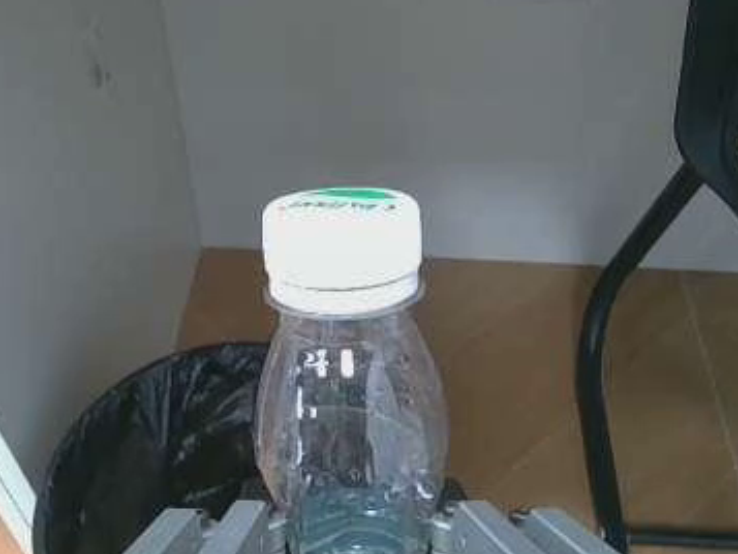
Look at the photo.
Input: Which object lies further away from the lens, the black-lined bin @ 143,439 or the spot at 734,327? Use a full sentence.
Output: Of the black-lined bin @ 143,439 and the spot at 734,327, the one farther from the camera is the spot at 734,327.
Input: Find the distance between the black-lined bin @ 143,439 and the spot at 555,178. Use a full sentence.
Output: The segment joining the black-lined bin @ 143,439 and the spot at 555,178 has a length of 56.7 centimeters.
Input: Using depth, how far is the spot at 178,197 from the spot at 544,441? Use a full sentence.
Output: Measured in 3D, the distance from the spot at 178,197 to the spot at 544,441 is 47.1 centimeters.
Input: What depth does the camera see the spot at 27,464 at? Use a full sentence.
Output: The z-distance from the camera to the spot at 27,464 is 51.7 centimeters.
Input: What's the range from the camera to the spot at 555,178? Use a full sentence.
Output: The range from the camera to the spot at 555,178 is 92.7 centimeters.
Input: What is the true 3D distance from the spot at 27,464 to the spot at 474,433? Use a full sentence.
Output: The real-world distance between the spot at 27,464 and the spot at 474,433 is approximately 47.2 centimeters.
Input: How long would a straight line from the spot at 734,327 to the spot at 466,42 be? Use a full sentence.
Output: The distance from the spot at 734,327 to the spot at 466,42 is 45.6 centimeters.
